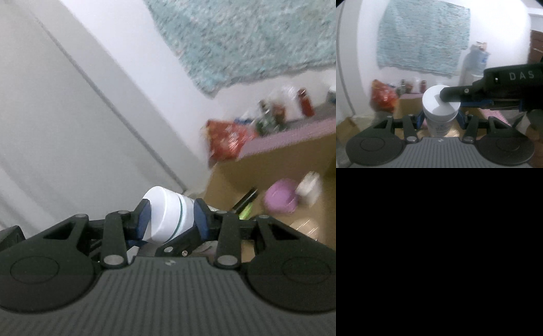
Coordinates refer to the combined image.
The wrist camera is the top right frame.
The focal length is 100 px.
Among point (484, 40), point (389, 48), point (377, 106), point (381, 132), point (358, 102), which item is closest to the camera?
point (381, 132)

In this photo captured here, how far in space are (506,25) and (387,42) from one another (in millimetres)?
2198

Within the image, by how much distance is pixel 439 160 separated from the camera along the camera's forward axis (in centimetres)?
4.1

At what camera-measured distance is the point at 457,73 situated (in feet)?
5.135

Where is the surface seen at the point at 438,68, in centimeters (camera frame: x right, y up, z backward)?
(-1.9, 30.3, -146.1)

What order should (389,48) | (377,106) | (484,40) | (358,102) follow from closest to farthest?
(358,102)
(377,106)
(389,48)
(484,40)

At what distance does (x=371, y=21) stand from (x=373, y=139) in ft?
4.302

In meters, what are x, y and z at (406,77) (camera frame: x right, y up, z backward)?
(-0.514, 0.171, -1.421)

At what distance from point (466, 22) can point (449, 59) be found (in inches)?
26.42

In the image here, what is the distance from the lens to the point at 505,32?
136.1 cm

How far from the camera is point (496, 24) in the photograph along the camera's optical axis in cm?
126.2

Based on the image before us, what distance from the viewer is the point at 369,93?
87.7 cm

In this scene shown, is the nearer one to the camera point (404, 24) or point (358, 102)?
point (358, 102)

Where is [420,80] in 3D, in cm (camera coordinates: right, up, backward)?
(-31.0, 11.4, -149.0)

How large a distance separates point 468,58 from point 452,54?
27.0cm

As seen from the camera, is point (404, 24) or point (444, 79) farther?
point (444, 79)

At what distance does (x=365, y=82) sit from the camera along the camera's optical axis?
0.809m

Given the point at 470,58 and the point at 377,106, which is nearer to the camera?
the point at 377,106

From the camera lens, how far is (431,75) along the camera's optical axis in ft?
4.955

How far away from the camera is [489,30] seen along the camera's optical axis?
51.11 inches

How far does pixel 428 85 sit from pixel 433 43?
0.671 metres

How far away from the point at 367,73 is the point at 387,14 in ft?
2.962

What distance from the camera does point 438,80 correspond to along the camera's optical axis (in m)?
1.569
